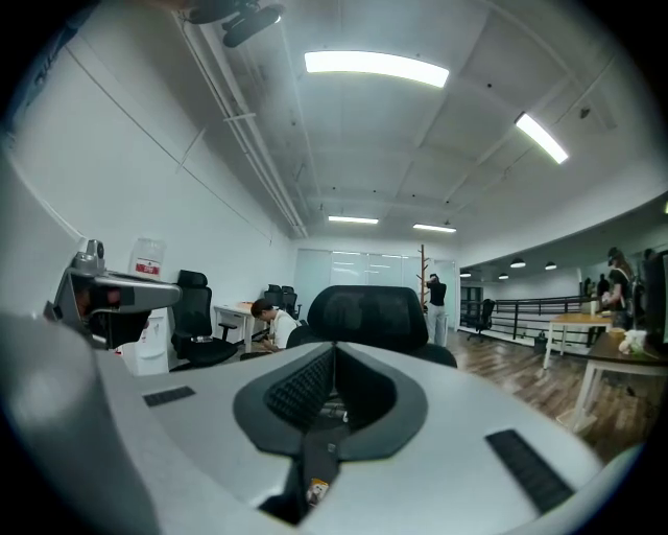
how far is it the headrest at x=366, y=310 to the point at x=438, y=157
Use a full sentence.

A straight line from the headrest at x=366, y=310 to the point at x=438, y=157 would be 3.47 meters long.

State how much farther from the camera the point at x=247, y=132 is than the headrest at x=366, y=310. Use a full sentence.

The extra depth of the point at x=247, y=132 over the headrest at x=366, y=310 is 0.93 meters.

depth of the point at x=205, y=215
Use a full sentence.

The depth of the point at x=205, y=215 is 1.49 meters.

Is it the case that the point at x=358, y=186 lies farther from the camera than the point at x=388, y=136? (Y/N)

Y

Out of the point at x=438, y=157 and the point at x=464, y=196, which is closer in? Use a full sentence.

Weighing the point at x=438, y=157 against the point at x=464, y=196 for camera distance, the nearer is the point at x=438, y=157.

